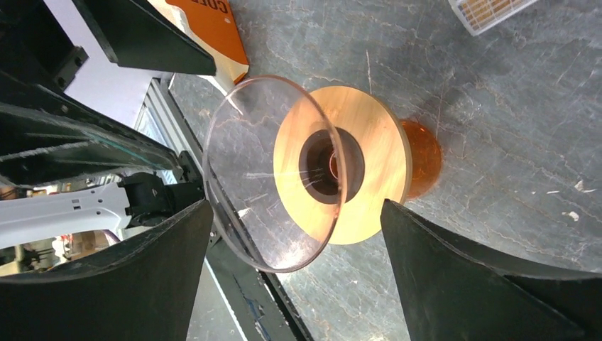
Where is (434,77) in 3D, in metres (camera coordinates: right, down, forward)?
(0.138, -0.096, 0.312)

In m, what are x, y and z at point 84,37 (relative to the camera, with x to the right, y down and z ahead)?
(-0.401, -0.250, 0.565)

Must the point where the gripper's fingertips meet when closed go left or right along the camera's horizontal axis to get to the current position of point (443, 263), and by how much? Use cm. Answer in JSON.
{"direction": "right", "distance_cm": 4.3}

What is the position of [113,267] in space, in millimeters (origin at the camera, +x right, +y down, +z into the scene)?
(-45, 23, 73)

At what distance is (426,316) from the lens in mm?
99

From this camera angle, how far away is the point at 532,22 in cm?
25.9

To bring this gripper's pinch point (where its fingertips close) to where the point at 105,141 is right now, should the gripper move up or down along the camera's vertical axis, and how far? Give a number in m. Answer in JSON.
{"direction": "up", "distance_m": 0.032}

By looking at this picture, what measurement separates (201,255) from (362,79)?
297 mm

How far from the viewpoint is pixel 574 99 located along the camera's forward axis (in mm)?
245

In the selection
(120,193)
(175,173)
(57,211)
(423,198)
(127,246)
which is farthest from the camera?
(175,173)

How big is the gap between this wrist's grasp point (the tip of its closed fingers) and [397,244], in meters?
0.050

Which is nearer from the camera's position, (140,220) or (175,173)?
(140,220)

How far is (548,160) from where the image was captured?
25.8 cm

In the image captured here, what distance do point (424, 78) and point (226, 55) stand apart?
0.956 feet

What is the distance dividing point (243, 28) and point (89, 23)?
342 mm

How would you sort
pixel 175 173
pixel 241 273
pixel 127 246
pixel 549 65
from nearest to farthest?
1. pixel 127 246
2. pixel 549 65
3. pixel 241 273
4. pixel 175 173

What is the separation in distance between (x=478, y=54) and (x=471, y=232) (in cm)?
17.2

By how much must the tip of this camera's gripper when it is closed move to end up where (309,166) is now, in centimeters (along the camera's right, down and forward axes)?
(1.0, -2.1, 9.7)

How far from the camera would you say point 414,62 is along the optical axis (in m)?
0.324

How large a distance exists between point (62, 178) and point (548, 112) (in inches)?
13.86

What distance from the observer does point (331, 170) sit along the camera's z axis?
9.52 inches

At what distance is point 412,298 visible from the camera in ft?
0.361

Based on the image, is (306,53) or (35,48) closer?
(35,48)

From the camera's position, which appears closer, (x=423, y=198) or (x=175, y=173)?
(x=423, y=198)

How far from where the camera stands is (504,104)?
27.6 centimetres

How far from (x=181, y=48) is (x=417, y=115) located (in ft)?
0.796

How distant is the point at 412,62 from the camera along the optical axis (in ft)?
1.069
